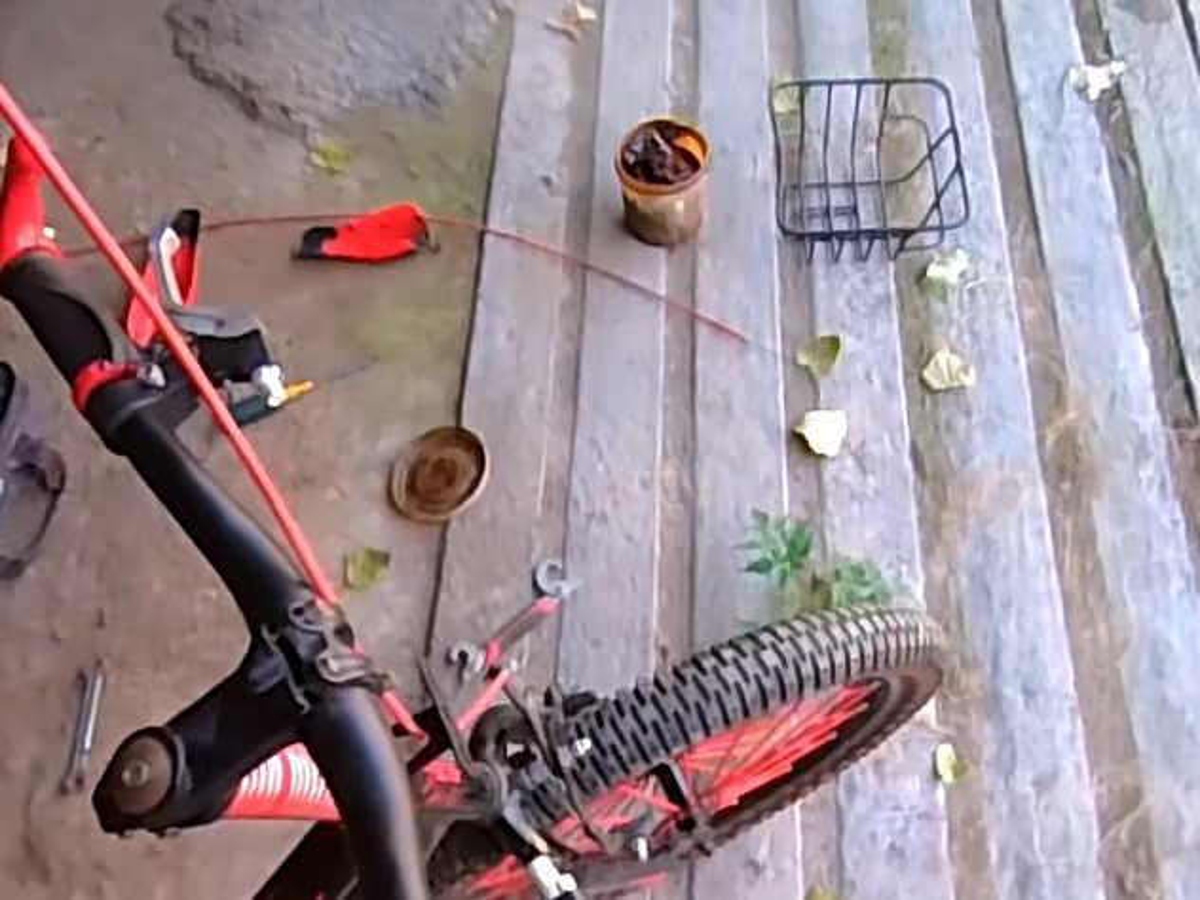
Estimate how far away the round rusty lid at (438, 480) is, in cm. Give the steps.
Edge pixels: (387, 476), (489, 475)
Actual size across the view ≈ 12.7 cm
Apparent size = √((489 − 387)² + (476 − 475)²) = 102 px
Focal length ≈ 1120 px
Depth = focal length × actual size / apparent size = 1120 × 12.7 / 102 = 139.5 cm
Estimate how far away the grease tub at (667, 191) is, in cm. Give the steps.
Edge pixels: (662, 117), (662, 248)
Actual size across the view ≈ 17.6 cm
Apparent size = 248 − 117 = 131 px
Depth = focal length × actual size / apparent size = 1120 × 17.6 / 131 = 150.5 cm
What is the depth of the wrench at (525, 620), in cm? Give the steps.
Edge pixels: (456, 673), (565, 569)
Actual size across the view ≈ 17.1 cm
Apparent size = √((565 − 456)² + (673 − 569)²) = 151 px
Depth = focal length × actual size / apparent size = 1120 × 17.1 / 151 = 126.8 cm
